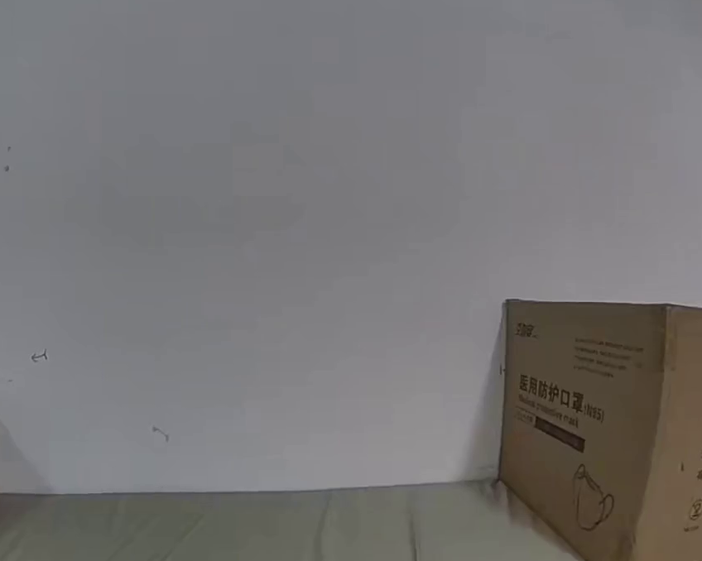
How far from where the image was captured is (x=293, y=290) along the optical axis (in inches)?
45.89

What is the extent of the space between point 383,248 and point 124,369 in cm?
72.8

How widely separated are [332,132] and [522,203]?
537 millimetres

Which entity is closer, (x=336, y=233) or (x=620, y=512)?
(x=620, y=512)

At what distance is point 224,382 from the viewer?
1124 millimetres

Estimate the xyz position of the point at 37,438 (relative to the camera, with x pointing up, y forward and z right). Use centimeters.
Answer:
(-39.0, 103.0, -85.1)

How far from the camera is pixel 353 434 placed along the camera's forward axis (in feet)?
3.82

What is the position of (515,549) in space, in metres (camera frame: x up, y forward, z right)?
(-0.504, 0.790, 0.344)

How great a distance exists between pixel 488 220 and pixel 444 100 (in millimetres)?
346

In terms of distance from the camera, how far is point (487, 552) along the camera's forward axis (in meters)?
0.78

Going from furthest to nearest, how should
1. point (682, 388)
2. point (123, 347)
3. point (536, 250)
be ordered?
point (536, 250)
point (123, 347)
point (682, 388)

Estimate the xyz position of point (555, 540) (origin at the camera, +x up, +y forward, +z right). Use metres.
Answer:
(-0.502, 0.814, 0.445)

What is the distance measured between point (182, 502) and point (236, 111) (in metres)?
1.00

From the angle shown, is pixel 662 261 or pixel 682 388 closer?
pixel 682 388

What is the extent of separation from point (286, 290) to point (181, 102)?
1.890ft

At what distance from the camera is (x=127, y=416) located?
1078 mm

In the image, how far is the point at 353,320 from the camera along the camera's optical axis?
3.885 feet

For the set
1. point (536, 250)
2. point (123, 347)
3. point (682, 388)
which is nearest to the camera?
point (682, 388)

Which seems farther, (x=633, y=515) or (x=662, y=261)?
(x=662, y=261)

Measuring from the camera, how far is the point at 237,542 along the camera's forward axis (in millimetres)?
812

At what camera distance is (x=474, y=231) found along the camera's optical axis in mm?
1242

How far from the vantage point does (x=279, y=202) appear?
1.17m

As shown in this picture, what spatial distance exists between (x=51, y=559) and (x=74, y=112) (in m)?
1.12
